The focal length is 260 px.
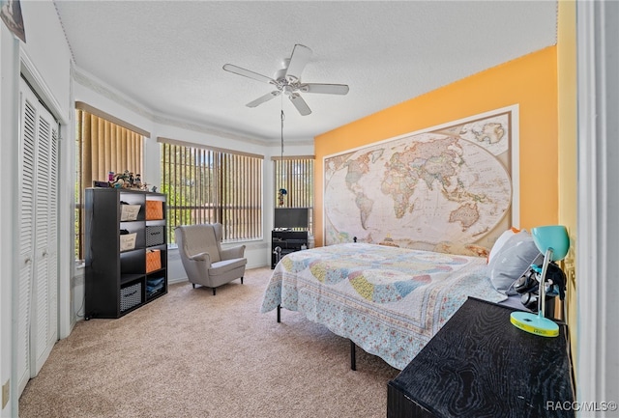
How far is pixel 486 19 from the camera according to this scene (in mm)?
2111

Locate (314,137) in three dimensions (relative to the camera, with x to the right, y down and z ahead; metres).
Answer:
(0.11, -1.45, 5.25)

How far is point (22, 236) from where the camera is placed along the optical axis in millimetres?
1669

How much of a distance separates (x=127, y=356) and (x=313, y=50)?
3.20 metres

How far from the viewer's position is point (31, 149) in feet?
5.98

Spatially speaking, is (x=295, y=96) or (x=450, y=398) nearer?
(x=450, y=398)

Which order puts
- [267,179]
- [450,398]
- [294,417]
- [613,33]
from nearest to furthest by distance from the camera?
[613,33], [450,398], [294,417], [267,179]

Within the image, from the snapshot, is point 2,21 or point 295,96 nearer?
point 2,21

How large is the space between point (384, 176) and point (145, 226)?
3.42 metres

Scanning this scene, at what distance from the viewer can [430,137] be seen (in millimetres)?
3359

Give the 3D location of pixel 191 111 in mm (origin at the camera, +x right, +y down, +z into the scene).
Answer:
(-1854, -1528, 4055)

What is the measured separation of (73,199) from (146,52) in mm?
1676

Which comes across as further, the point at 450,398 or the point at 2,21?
the point at 2,21

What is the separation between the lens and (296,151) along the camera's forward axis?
5.41 meters

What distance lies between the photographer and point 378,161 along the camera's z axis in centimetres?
398

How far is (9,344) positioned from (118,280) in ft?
6.07

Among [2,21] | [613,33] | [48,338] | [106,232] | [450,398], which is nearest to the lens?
[613,33]

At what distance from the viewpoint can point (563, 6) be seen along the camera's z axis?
1.17 m

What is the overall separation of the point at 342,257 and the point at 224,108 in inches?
113

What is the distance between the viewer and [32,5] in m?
1.57

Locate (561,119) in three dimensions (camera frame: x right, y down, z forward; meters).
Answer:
(1.27, -0.45, 1.31)

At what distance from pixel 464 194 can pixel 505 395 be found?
2.77 m

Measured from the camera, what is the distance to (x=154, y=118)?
13.4ft
